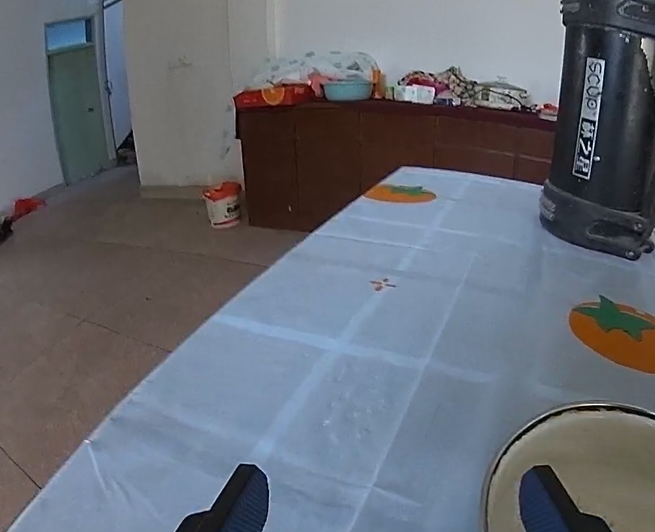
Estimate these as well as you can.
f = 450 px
> Find the distance between the spot at (x=416, y=329) and the camera.
Around 10.6 inches.
> Find the distance between the spot at (x=356, y=133) and the camera.
Around 87.4 inches.
> Find the distance between the spot at (x=579, y=276) and the camera.
Around 12.9 inches.
> Find the distance between the spot at (x=381, y=93) and the camera.
Around 94.5 inches.
